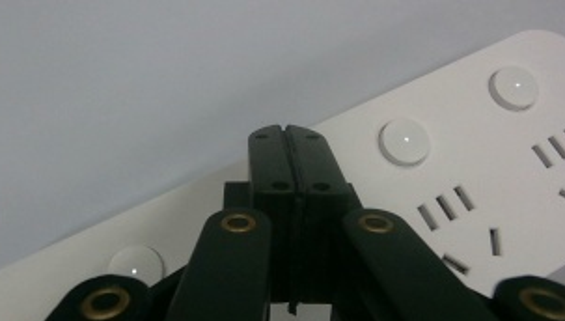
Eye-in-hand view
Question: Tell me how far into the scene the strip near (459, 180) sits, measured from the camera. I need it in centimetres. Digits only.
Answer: 11.9

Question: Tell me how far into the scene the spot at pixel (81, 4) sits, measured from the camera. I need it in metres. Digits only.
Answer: 0.166

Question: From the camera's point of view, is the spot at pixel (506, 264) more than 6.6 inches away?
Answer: no

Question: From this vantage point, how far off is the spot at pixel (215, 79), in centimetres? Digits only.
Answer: 15.9

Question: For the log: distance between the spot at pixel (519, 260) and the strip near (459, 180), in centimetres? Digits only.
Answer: 2.6

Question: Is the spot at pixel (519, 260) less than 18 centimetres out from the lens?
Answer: yes

